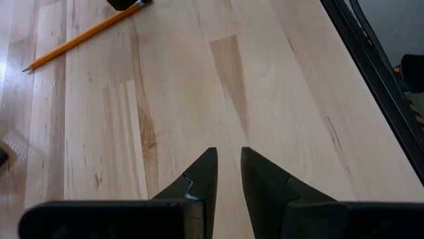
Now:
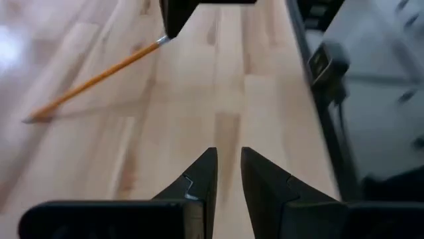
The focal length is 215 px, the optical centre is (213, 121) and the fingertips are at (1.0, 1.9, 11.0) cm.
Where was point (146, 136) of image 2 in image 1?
[149, 93]
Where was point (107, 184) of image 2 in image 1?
[132, 147]
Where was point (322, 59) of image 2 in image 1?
out of view
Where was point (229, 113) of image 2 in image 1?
[223, 38]
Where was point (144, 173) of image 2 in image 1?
[162, 128]
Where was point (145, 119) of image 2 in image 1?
[142, 77]
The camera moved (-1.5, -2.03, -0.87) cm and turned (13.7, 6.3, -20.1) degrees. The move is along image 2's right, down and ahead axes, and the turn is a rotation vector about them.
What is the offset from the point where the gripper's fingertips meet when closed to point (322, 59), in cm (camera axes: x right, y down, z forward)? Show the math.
Same point in image 1: out of view, so can't triangulate
Depth ~ 28.3 cm
Right of the camera ~ 14.5 cm
Down from the camera ~ -8.2 cm
Offset = (right, down, depth) - fingertips = (14.5, -8.2, 28.3) - (1.0, 1.9, 11.0) = (13.5, -10.1, 17.3) cm
Between the fingers? no
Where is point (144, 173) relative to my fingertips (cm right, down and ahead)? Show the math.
Same point in image 1: (162, 128)
Lens distortion: small
With the camera's turn undone = (162, 128) rotated by (-13.7, -6.3, 20.1) degrees = (126, 157)
Parallax in x = 126 - 144 = -18 px
Pixels from centre = 126 - 213 = -87 px
Depth = (focal length * move right - pixels from centre * move ahead) / parallax = (215 * (-1.5) - (-87) * (-0.87)) / (-18) = (-322.5 - 75.69) / (-18) = -398.19 / (-18) = 22.1 cm
Right of the camera = (x - centre x) * depth / focal length = (144 - 213) * 22.1 / 215 = -7.1 cm
Down from the camera = (y - centre y) * depth / focal length = (173 - 121) * 22.1 / 215 = 5.3 cm
Offset = (right, down, depth) - fingertips = (-7.1, 5.3, 22.1) - (1.0, 1.9, 11.0) = (-8.1, 3.4, 11.1) cm
Between the fingers? no
